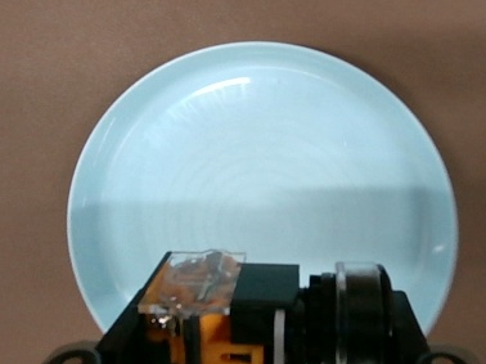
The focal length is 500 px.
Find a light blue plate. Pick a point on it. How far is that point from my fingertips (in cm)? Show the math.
Where the fingertips would meet: pixel (271, 327), depth ~ 16.4 cm
Light blue plate: pixel (265, 149), depth ~ 23.7 cm
Ahead = object depth - fingertip depth = 23.7 - 16.4 = 7.3 cm
Right of the fingertips ~ -0.7 cm
Down from the fingertips ~ -5.7 cm
Straight-line distance = sqrt(ahead**2 + right**2 + down**2) = sqrt(7.3**2 + (-0.7)**2 + (-5.7)**2) = 9.3 cm
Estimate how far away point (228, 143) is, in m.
0.24
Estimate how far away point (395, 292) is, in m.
0.15
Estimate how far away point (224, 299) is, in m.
0.13
